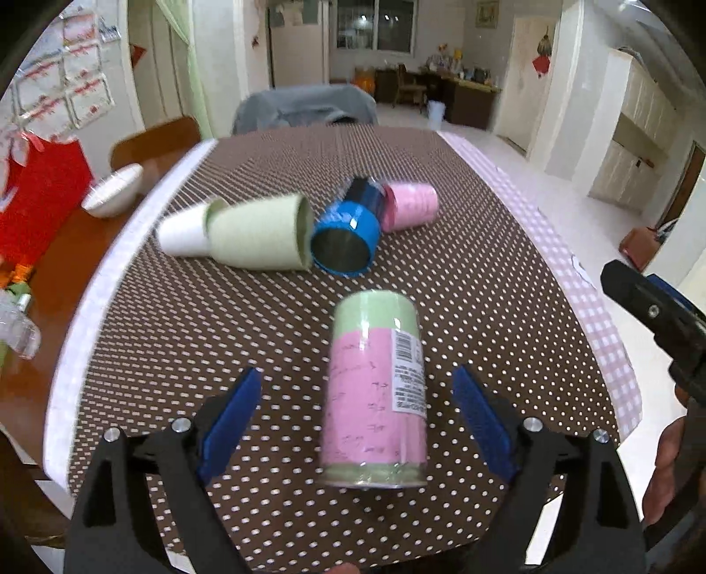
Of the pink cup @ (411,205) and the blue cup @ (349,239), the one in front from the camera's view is the blue cup.
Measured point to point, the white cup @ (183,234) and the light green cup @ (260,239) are 0.11 metres apart.
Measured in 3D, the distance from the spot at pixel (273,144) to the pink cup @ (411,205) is 0.41 metres.
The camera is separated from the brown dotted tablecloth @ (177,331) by 0.23 metres.
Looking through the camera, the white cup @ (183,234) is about 0.25 metres away.
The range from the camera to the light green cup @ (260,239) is 0.23 metres.
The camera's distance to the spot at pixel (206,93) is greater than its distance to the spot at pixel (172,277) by 1.19 metres.
